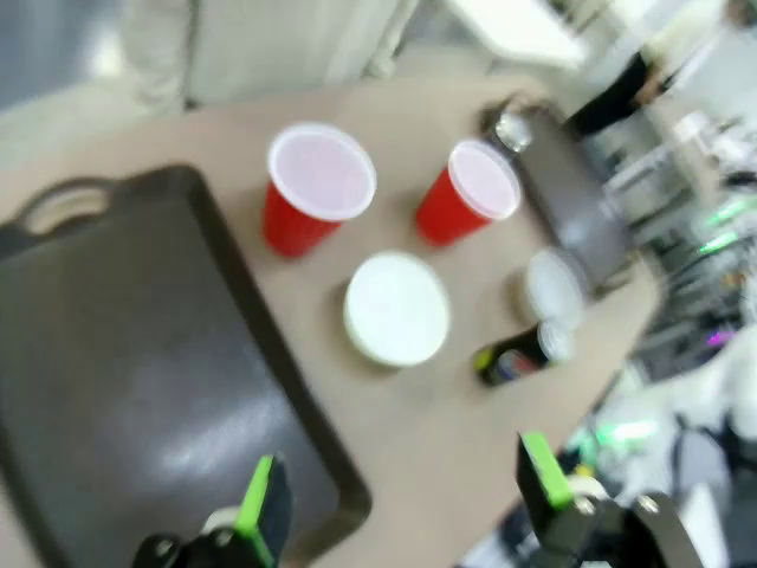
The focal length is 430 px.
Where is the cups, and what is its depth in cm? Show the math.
Location: (317, 191)
Endpoints: (316, 245), (325, 125)
Size in the image = √((325 - 316)² + (245 - 125)²) = 120 px
True size ≈ 11.4 cm
Distance from the camera = focal length × true size / size in the image = 430 × 11.4 / 120 = 40.9 cm
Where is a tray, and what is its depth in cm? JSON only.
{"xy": [120, 356], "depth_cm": 32.2}
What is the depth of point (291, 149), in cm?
36.5
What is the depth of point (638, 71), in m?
1.643
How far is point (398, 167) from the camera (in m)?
0.557
